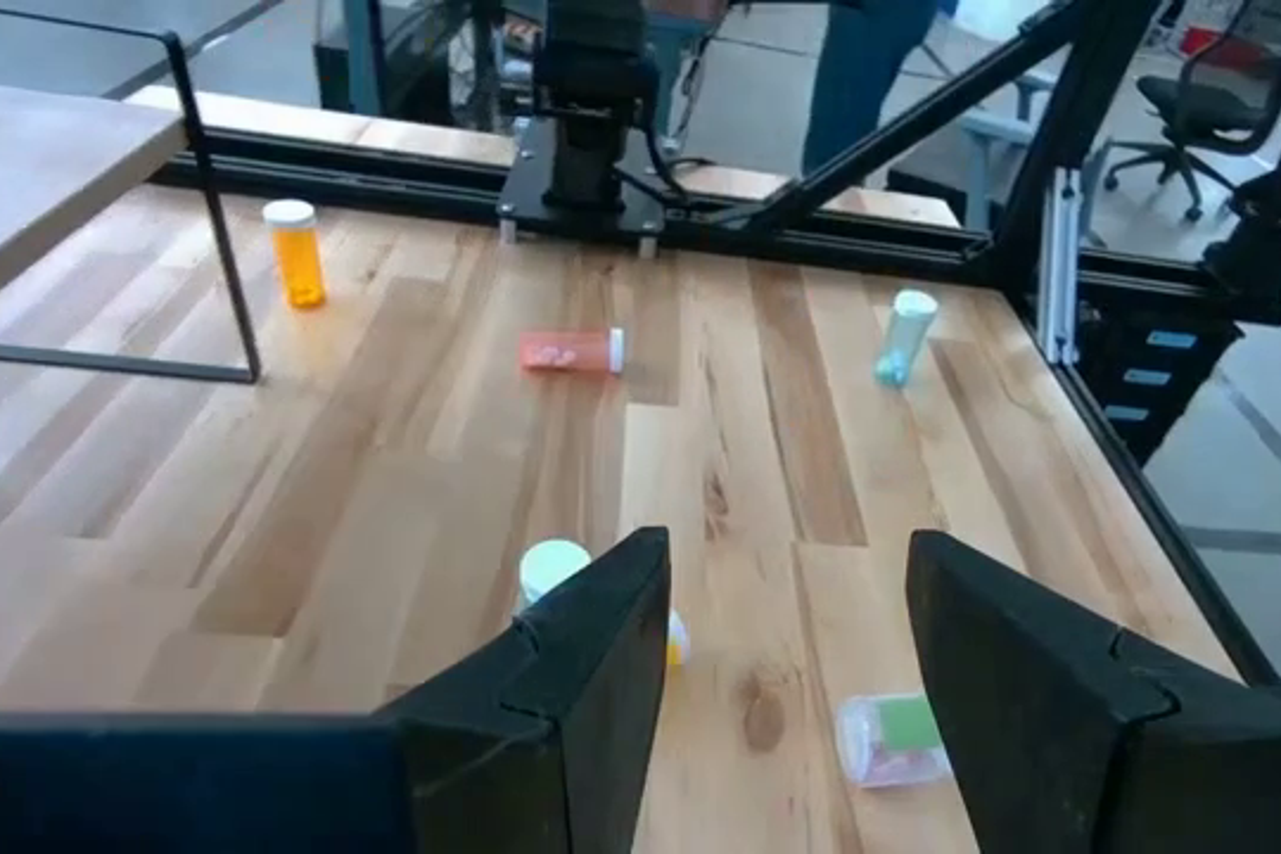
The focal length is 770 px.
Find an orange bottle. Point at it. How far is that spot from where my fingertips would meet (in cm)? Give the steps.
Where the fingertips would meet: pixel (804, 567), depth ≈ 11.0 cm
Orange bottle: pixel (288, 214), depth ≈ 45.2 cm
Ahead = object depth − fingertip depth = 45.2 − 11.0 = 34.2 cm
Right of the fingertips ≈ -27.4 cm
Down from the fingertips ≈ -14.9 cm
Total distance = √(ahead² + right² + down²) = √(34.2² + (-27.4)² + (-14.9)²) = 46.3 cm
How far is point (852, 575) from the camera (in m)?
0.396
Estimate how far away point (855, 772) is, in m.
0.311
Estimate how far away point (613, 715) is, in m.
0.071
